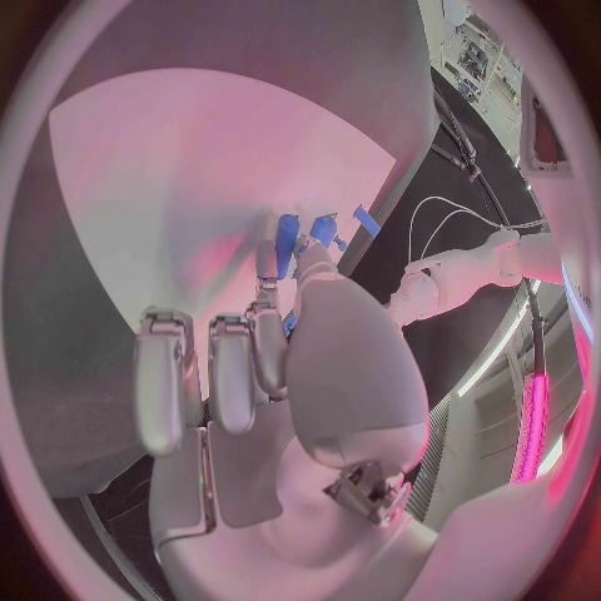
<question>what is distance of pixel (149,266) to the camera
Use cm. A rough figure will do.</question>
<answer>About 7 cm.</answer>
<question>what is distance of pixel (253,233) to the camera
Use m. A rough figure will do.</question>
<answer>About 0.12 m.</answer>
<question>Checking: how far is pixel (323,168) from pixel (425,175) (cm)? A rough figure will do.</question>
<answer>About 65 cm.</answer>
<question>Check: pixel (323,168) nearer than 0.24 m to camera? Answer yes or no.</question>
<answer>Yes.</answer>
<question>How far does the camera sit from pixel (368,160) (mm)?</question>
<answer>About 169 mm.</answer>
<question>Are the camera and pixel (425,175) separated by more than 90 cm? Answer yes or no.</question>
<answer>No.</answer>
